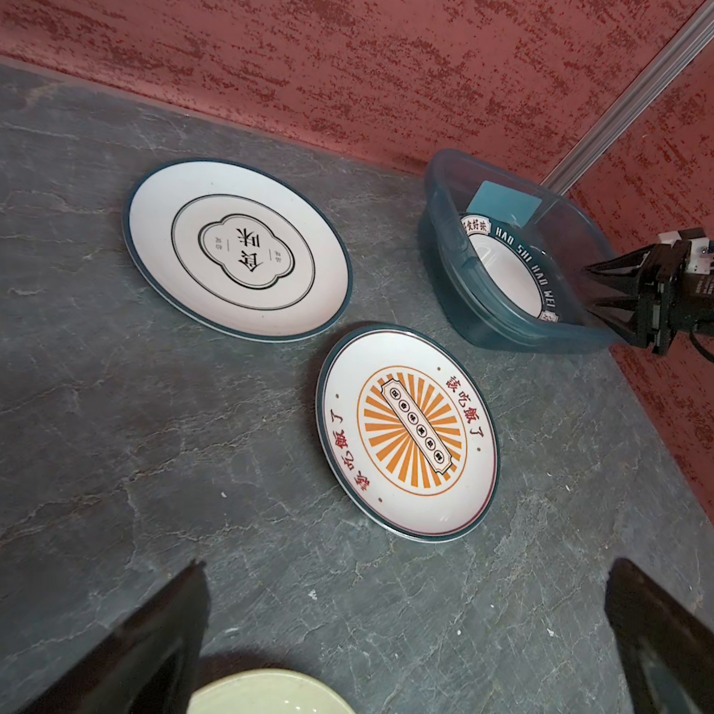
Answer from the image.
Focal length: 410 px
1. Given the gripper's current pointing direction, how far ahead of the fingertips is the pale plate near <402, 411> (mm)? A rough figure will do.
239
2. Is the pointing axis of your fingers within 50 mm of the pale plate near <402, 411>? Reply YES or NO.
NO.
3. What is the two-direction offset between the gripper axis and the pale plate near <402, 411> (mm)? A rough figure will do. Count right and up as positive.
-1, -117
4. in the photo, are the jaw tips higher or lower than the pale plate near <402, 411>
Lower.
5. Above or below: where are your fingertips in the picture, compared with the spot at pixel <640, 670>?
Above.
